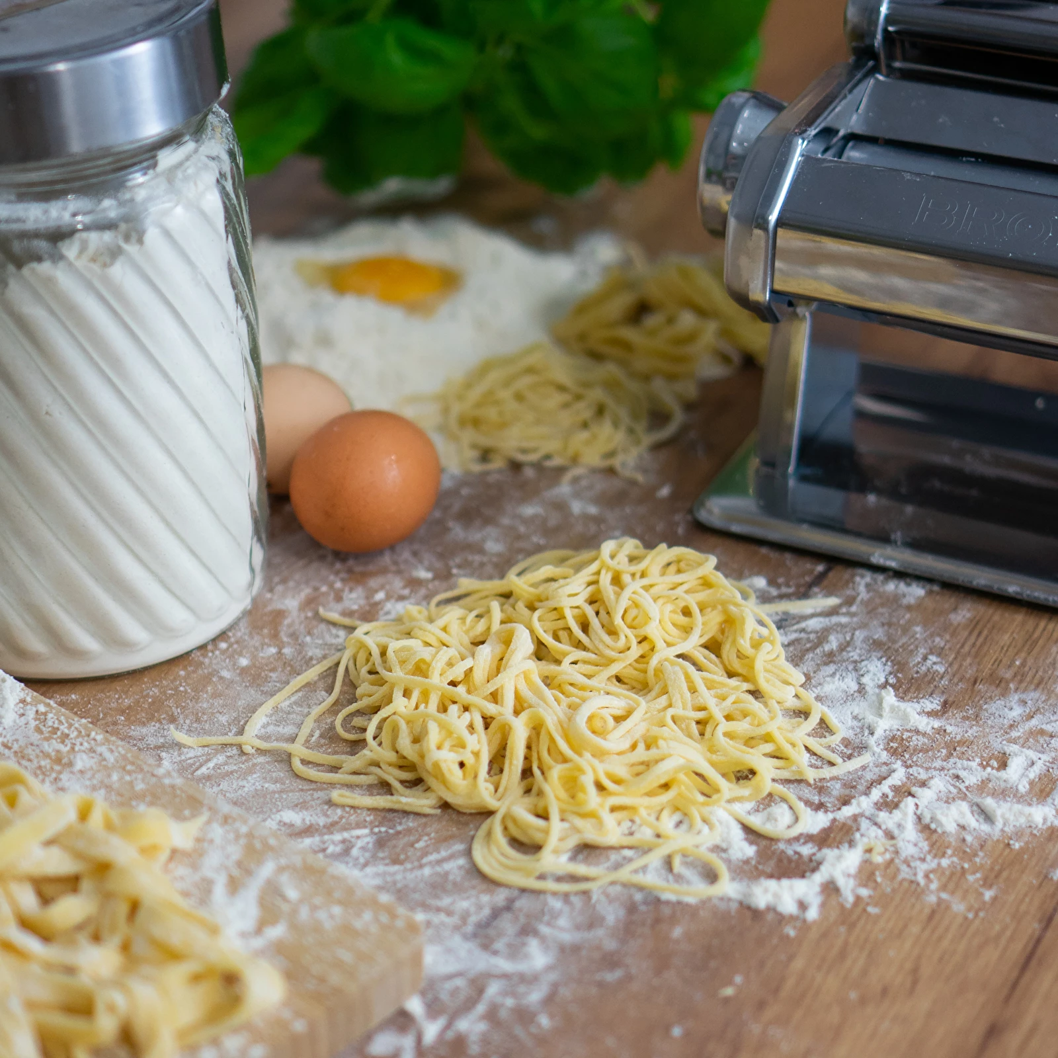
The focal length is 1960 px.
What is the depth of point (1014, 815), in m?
0.577
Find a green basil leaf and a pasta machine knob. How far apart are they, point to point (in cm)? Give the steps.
Green basil leaf: pixel (393, 65), depth ≈ 75.3 cm
Pasta machine knob: pixel (730, 153), depth ≈ 65.1 cm
Gap across the image ≈ 13.1 cm
Depth gap = 75.3 - 65.1 = 10.2 cm
Straight-line distance = √(gap across the image² + depth gap²) = √(13.1² + 10.2²) = 16.6 cm
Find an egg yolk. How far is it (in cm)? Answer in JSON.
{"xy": [393, 280], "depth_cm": 79.7}
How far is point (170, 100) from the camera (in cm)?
56.5
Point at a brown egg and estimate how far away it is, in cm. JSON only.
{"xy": [365, 481], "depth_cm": 65.7}
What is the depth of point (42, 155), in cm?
55.1
